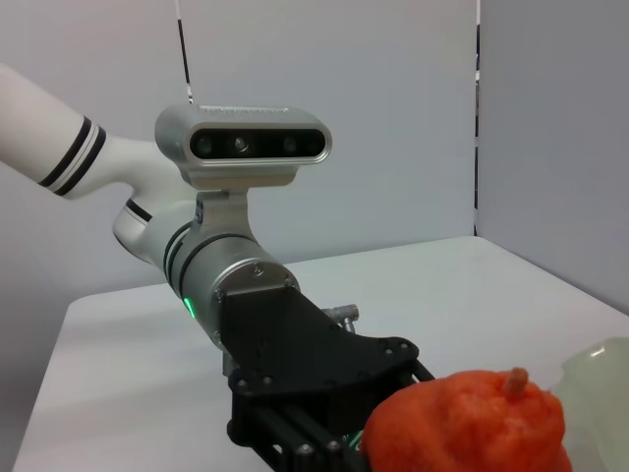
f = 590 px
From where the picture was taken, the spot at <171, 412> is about 0.524 m away.
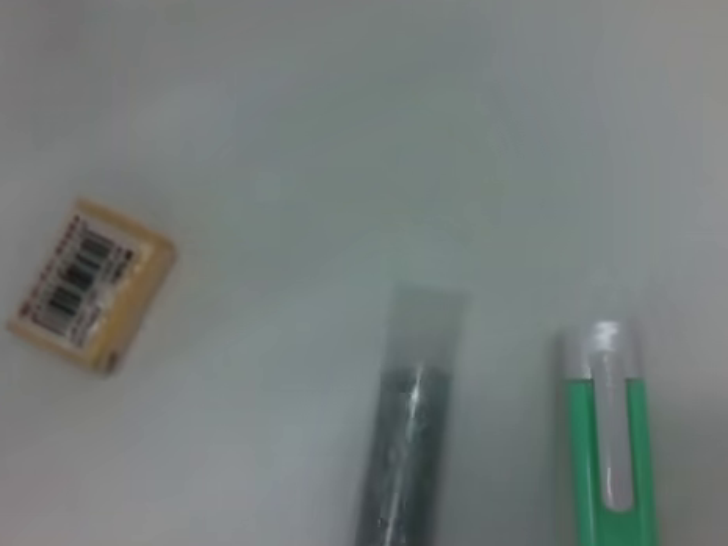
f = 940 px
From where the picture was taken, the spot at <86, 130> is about 0.223 m away.
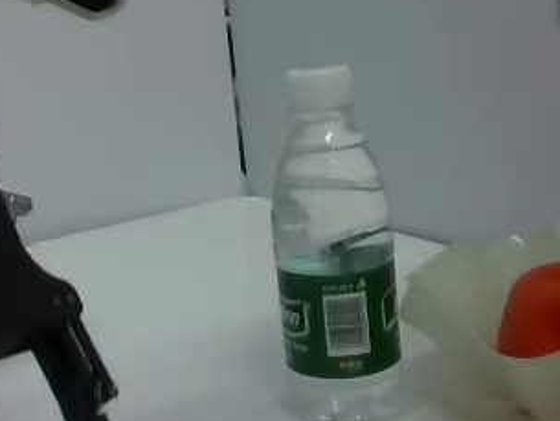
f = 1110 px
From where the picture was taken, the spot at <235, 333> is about 0.712 m away.
